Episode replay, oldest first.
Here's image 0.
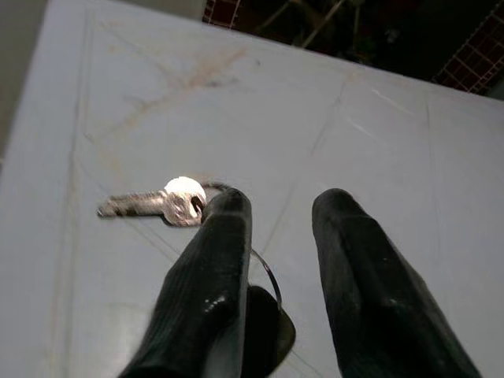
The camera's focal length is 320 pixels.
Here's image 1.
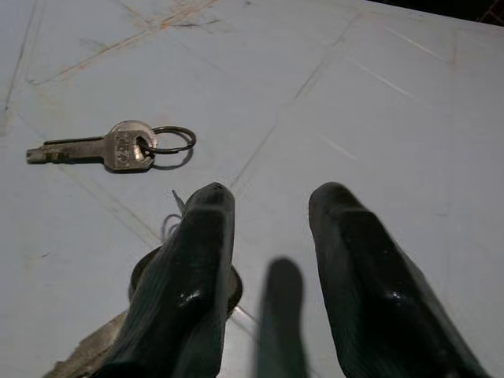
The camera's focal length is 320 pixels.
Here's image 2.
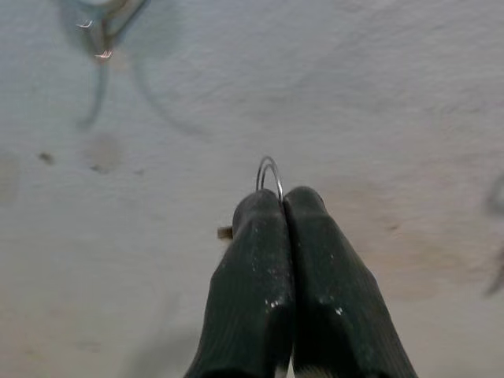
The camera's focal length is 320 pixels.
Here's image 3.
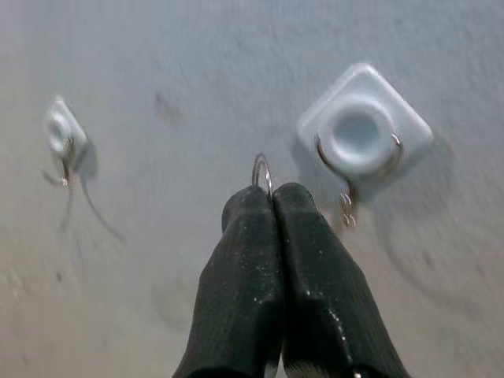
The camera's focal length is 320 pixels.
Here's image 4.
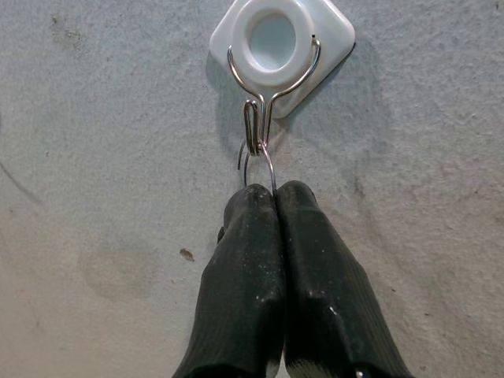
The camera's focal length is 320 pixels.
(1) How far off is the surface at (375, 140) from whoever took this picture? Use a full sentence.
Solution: Seen from the camera, the surface at (375, 140) lies at a depth of 110 millimetres.
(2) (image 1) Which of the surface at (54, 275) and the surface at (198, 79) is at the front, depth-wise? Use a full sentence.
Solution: Comparing how far the surface at (54, 275) and the surface at (198, 79) are from the camera, the nearer is the surface at (54, 275).
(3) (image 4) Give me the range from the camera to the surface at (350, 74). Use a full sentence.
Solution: Measured from the camera, the surface at (350, 74) is 107 millimetres away.
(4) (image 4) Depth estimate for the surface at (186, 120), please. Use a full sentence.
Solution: The image puts the surface at (186, 120) at a depth of 139 millimetres.
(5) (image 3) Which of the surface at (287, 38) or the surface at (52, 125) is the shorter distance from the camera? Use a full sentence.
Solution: Of the surface at (287, 38) and the surface at (52, 125), nearest the camera position is the surface at (287, 38).
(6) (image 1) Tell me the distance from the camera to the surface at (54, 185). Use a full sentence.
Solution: The surface at (54, 185) has a depth from the camera of 127 millimetres.
